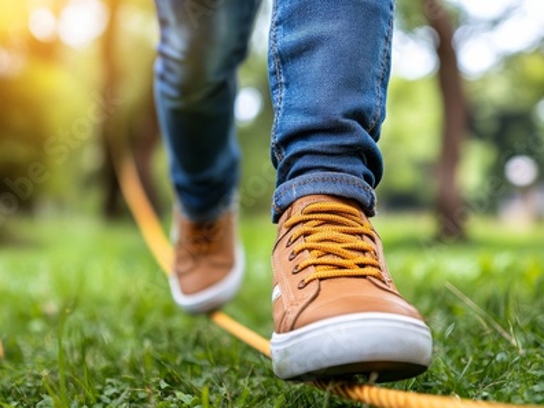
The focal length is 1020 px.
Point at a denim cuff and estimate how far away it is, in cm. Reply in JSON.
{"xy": [326, 188], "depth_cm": 75.0}
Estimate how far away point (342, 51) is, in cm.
75.2
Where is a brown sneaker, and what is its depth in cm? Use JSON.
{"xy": [340, 300], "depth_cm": 69.9}
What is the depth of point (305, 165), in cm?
75.9
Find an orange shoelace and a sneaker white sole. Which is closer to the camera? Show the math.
Orange shoelace: at (335, 242), depth ≈ 74.4 cm
Sneaker white sole: at (355, 348), depth ≈ 66.7 cm
Depths: 66.7 < 74.4
Closer: sneaker white sole
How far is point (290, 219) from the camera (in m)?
0.76
